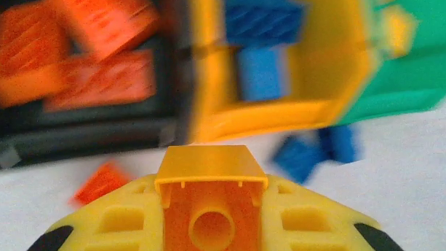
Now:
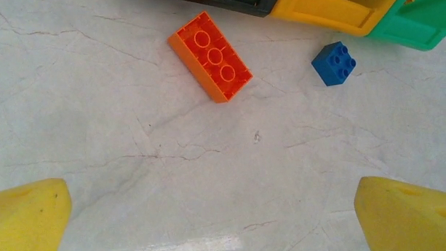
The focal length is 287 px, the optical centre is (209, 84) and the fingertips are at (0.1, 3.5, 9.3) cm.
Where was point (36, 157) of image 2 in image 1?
out of view
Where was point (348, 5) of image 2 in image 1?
[293, 108]
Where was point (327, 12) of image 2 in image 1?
[266, 123]
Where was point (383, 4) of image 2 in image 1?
[342, 97]
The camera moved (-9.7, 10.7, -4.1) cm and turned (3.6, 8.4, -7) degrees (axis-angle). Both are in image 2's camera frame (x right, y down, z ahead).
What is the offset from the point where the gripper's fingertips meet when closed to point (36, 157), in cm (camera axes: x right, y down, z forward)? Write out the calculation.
Same point in image 1: out of view, so can't triangulate
Estimated depth ≈ 17.2 cm
Right of the camera ≈ -10.6 cm
Down from the camera ≈ 4.4 cm
From the fingertips = (right, down, depth) − fingertips = (-10.6, 4.4, 17.2) − (0.1, 3.5, 9.3) = (-10.7, 0.9, 7.9) cm
Would the fingertips close on that exact spot? no
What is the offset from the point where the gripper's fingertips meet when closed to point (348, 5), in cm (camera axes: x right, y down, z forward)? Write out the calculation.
Same point in image 1: (293, 108)
Lens distortion: small
Without the rotation = (293, 108) rotated by (-3.6, -8.4, 7) degrees = (245, 133)
Parallax in y = 133 − 5 = 128 px
Pixels from centre = 133 − 84 = 49 px
Depth = (focal length × move down − pixels from centre × move ahead) ÷ parallax = (287 × 10.7 − 49 × (-4.1)) ÷ 128 = (3070.9 − (-200.9)) ÷ 128 = 3271.8 ÷ 128 = 25.6 cm
Right of the camera = (x − centre x) × depth ÷ focal length = (348 − 209) × 25.6 ÷ 287 = 12.4 cm
Down from the camera = (y − centre y) × depth ÷ focal length = (5 − 84) × 25.6 ÷ 287 = -7.0 cm
From the fingertips = (right, down, depth) − fingertips = (12.4, -7.0, 25.6) − (0.1, 3.5, 9.3) = (12.3, -10.5, 16.3) cm
Would the fingertips close on that exact spot? no
